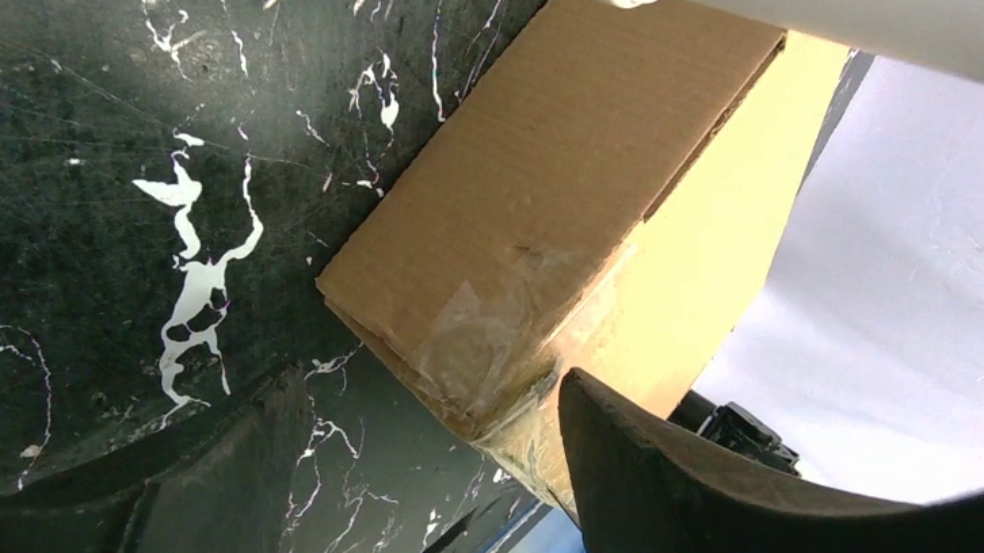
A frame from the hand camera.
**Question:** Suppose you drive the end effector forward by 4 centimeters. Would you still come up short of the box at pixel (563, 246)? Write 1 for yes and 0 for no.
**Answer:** 0

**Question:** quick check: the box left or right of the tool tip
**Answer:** right

